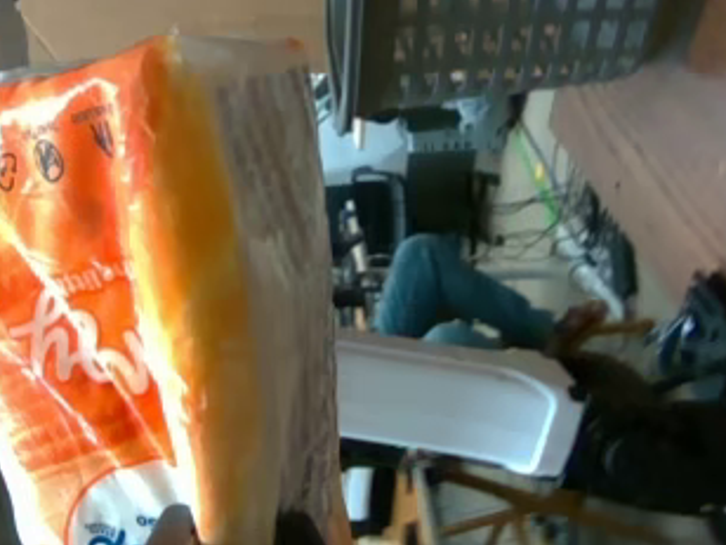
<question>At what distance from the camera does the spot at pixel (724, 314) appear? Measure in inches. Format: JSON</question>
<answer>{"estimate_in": 21.4}</answer>
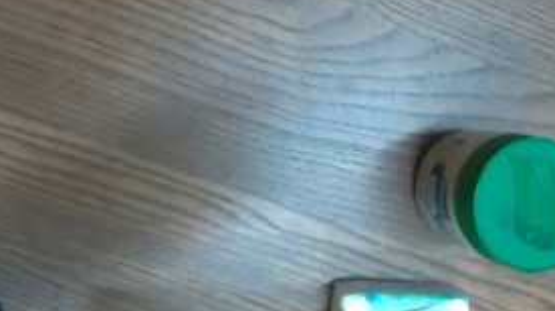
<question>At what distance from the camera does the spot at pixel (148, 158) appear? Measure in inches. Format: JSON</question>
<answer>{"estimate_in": 14.6}</answer>
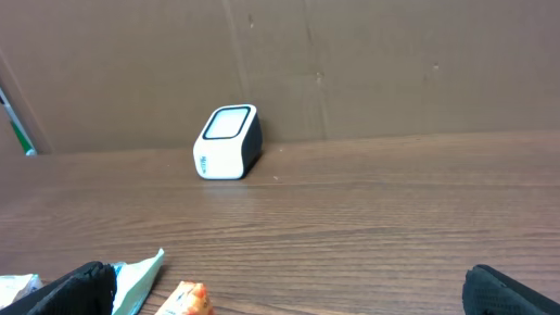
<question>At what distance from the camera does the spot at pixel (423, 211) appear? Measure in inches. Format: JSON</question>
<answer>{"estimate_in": 15.9}</answer>
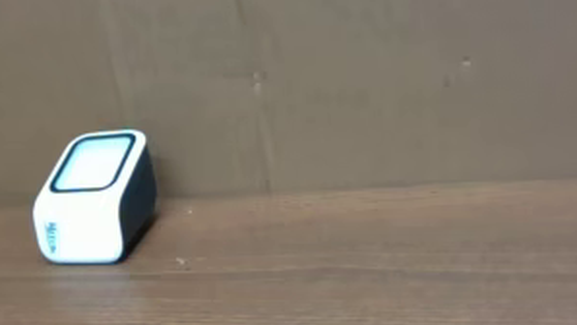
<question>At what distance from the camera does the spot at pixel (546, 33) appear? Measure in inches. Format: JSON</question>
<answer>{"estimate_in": 21.9}</answer>
